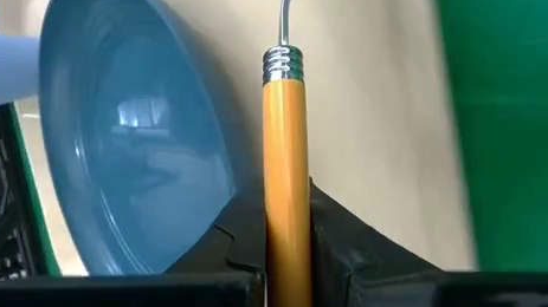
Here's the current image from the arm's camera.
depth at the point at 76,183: 32.7 centimetres
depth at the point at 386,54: 13.9 centimetres
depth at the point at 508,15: 11.4 centimetres
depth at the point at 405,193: 15.0 centimetres
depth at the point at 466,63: 12.4 centimetres
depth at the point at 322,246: 7.1 centimetres
